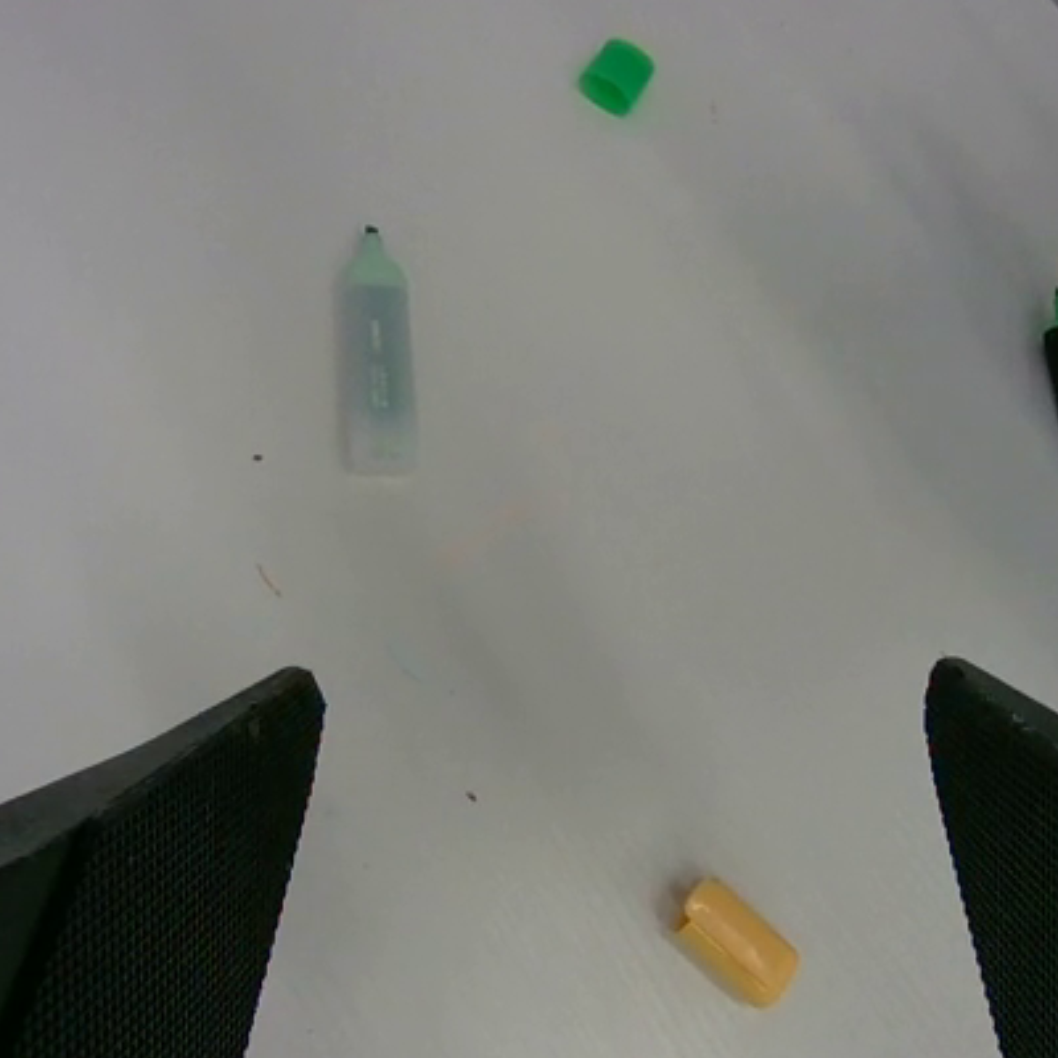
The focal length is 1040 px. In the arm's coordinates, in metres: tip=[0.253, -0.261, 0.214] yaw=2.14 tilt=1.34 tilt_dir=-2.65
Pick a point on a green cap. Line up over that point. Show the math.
Green cap: at (614, 83)
Where the gripper would land: (417, 882)
Error right in the picture ≈ 0.055 m
Error up in the picture ≈ 0.342 m
Picture right, in the arm's axes = (cos(yaw), sin(yaw)) = (cos(2.14), sin(2.14)) = (-0.539, 0.842)
Picture up, in the arm's axes = (-sin(yaw), cos(yaw)) = (-0.842, -0.539)
Move = error right × picture right + error up × picture up = 0.055 × (-0.539, 0.842) + 0.342 × (-0.842, -0.539) = (-0.318, -0.138) m
New position = tip + move = (0.253, -0.261) + (-0.318, -0.138) = (-0.065, -0.399) m
Distance to move = √((-0.318)² + (-0.138)²) = 0.347 m
Lined up already (within 0.02 m)? 0.347 ≥ 0.02, so no
